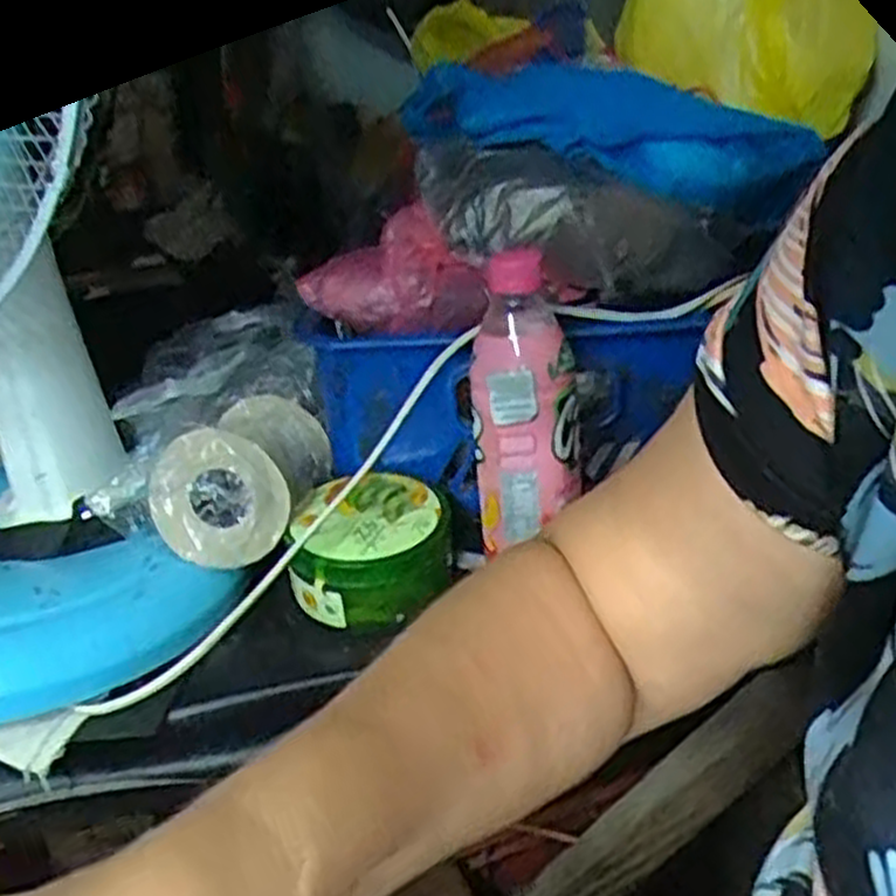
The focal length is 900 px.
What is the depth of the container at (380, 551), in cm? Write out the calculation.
Opposite edges: (288, 539), (452, 539)
Actual size ≈ 10.4 cm
Apparent size = 452 - 288 = 164 px
Depth = focal length × actual size / apparent size = 900 × 10.4 / 164 = 57.1 cm
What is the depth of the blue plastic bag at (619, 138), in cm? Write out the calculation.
Opposite edges: (419, 81), (811, 179)
Actual size ≈ 26.6 cm
Apparent size = √((811 - 419)² + (179 - 81)²) = 404 px
Depth = focal length × actual size / apparent size = 900 × 26.6 / 404 = 59.3 cm
